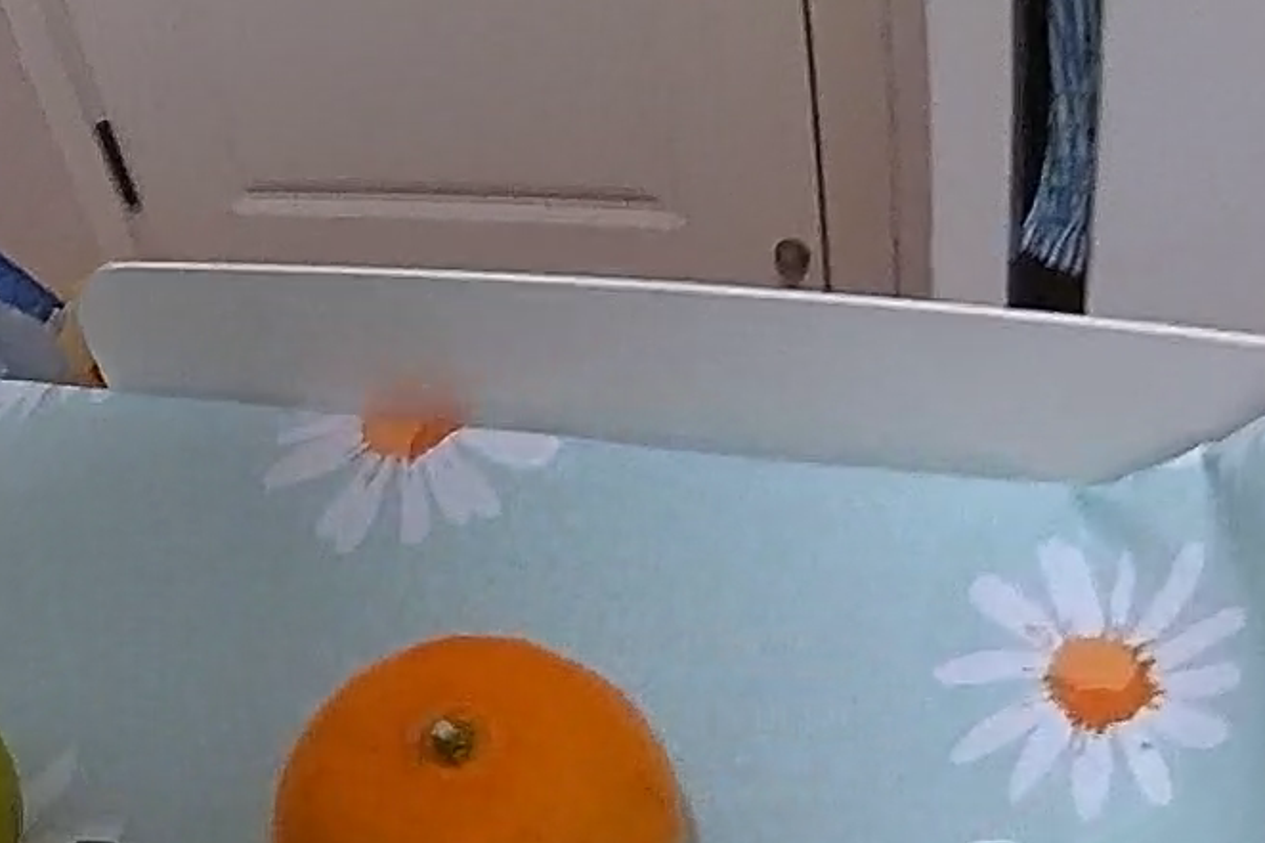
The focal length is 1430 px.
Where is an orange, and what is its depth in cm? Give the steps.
Position in the image: (476, 830)
Endpoints: (274, 836), (686, 836)
Span in pixels = 686 - 274 = 412 px
Physical span: about 5.7 cm
Distance from the camera = focal length * physical span / span in pixels = 1430 * 5.7 / 412 = 19.8 cm
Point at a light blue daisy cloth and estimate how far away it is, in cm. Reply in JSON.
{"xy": [1199, 683], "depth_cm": 21.2}
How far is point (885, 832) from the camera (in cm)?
21.2
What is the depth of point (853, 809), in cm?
21.6
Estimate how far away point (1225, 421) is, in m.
0.23
